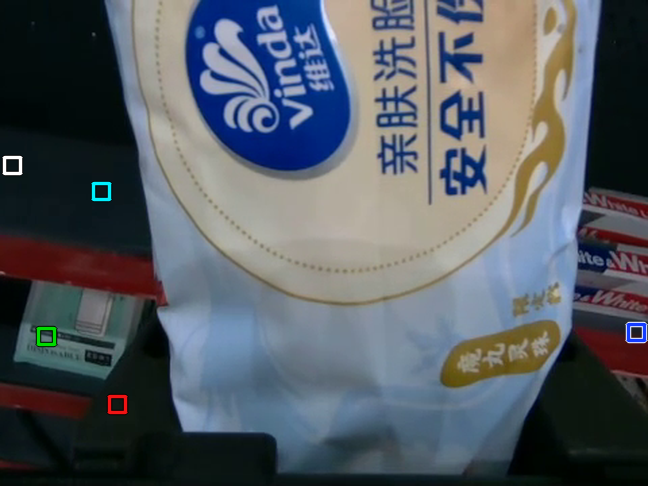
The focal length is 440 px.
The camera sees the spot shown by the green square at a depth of 69cm.
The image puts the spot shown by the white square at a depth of 43cm.
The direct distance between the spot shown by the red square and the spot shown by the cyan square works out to 40cm.
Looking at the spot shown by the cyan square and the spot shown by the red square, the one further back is the spot shown by the cyan square.
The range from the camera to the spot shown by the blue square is 40cm.
